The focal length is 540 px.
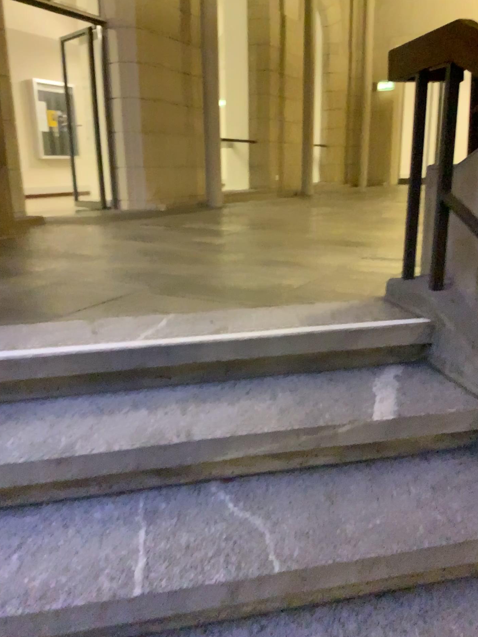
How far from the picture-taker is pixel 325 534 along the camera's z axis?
126 cm

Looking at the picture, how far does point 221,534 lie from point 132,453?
0.96 feet

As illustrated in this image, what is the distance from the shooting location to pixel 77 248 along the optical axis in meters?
3.43

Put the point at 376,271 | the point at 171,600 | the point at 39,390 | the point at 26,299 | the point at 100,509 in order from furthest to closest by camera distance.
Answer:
the point at 376,271 → the point at 26,299 → the point at 39,390 → the point at 100,509 → the point at 171,600

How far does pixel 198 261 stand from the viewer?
2.96m

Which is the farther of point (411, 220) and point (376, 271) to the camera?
point (376, 271)

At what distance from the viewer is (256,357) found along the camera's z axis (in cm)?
175

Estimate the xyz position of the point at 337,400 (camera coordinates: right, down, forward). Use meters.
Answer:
(0.29, 0.24, 1.59)

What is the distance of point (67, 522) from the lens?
1318 mm

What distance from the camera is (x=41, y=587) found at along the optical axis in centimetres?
112

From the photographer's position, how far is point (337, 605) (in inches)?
49.5

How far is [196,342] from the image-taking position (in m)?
1.69

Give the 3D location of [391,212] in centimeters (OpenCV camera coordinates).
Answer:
(135, -93, 480)

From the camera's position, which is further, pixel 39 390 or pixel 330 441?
pixel 39 390

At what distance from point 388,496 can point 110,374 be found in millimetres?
875

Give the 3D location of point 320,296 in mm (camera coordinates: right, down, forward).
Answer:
(322, -87, 2149)

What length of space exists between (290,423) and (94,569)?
0.60 metres

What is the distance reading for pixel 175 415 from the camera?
5.00ft

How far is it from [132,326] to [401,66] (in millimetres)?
1329

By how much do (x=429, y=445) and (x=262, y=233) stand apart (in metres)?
2.63

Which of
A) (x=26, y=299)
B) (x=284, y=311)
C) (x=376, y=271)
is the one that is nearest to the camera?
(x=284, y=311)

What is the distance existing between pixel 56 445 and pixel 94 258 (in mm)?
1866

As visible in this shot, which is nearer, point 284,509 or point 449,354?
point 284,509
